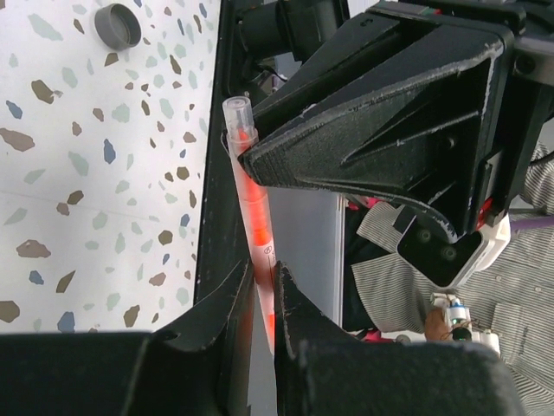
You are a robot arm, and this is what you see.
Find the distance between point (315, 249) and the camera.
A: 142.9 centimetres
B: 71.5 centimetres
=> B
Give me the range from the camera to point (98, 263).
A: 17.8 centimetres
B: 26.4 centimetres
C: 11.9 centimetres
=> B
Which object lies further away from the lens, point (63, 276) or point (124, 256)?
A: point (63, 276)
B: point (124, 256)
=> B
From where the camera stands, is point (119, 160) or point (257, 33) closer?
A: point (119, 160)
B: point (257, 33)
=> A
